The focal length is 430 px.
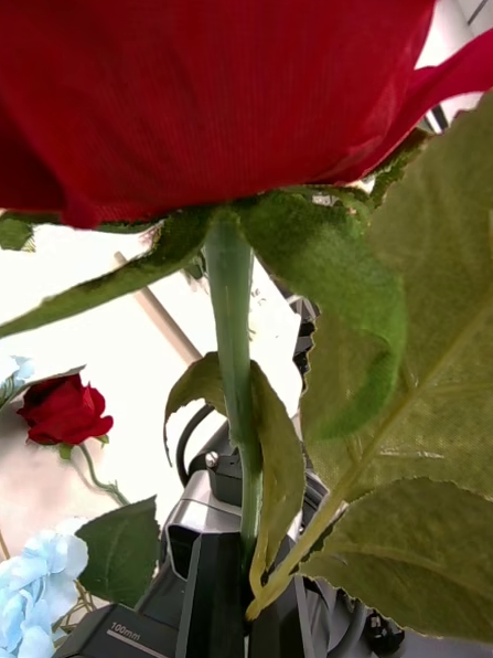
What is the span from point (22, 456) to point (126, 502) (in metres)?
0.13

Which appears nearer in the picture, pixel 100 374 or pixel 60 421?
pixel 60 421

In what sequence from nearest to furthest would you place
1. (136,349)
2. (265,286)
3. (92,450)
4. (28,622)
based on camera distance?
(28,622), (92,450), (136,349), (265,286)

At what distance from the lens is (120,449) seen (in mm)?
527

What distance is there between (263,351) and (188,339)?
0.19 meters

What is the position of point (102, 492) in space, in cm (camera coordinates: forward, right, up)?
(47.5, -15.9, -18.1)

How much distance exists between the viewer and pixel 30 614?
0.31 m

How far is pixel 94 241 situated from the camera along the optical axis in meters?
0.68

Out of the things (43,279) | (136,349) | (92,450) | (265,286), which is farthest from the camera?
(265,286)

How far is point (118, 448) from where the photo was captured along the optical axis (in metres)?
0.52

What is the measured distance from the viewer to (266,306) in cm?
96.5

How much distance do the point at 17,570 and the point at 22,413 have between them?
0.491 ft

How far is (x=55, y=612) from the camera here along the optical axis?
1.052ft

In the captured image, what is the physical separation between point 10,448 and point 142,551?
16.9 centimetres

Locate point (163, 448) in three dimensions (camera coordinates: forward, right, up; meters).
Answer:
(0.589, -0.113, -0.163)

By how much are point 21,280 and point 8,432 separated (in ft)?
0.64

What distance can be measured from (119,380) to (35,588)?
0.943ft

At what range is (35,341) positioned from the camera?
50.0 cm

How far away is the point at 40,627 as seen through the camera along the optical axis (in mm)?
305

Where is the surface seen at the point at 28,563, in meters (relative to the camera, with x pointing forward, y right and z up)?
(0.333, -0.170, -0.183)

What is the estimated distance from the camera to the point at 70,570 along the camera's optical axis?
0.34 metres

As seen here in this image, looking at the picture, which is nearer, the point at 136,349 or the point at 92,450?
the point at 92,450

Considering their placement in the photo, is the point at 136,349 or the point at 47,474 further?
the point at 136,349
